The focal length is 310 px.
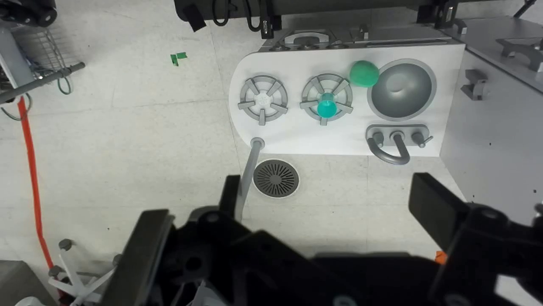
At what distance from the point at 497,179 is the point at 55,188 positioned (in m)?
2.250

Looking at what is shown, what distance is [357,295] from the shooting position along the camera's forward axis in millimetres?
72

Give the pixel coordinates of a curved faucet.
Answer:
(389, 158)

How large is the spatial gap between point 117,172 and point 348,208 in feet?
4.363

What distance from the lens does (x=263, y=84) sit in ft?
2.834

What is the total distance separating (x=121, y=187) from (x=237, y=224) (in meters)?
1.977

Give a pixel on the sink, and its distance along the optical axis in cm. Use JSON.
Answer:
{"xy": [405, 91], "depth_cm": 80.9}

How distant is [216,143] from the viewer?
1590 mm

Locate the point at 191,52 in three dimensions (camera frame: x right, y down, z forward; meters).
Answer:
(-0.354, -0.446, 1.369)

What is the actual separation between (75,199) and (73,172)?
220mm

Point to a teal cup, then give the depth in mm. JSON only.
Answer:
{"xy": [327, 107], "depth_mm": 819}

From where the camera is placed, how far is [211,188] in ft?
5.742

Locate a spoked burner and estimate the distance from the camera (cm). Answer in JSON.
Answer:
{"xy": [309, 90], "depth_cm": 83.8}

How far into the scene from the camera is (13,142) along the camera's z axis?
1831 millimetres

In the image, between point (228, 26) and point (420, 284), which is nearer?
point (420, 284)

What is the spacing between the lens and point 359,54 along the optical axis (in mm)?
782

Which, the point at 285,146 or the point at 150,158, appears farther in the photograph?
the point at 150,158

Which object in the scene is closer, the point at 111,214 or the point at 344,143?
the point at 344,143

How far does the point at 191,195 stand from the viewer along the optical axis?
1805mm

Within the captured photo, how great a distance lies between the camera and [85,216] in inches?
80.45

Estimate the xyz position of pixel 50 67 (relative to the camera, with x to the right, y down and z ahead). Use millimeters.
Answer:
(-1067, -415, 1499)

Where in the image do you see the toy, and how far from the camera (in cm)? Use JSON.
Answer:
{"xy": [364, 74], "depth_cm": 76.2}
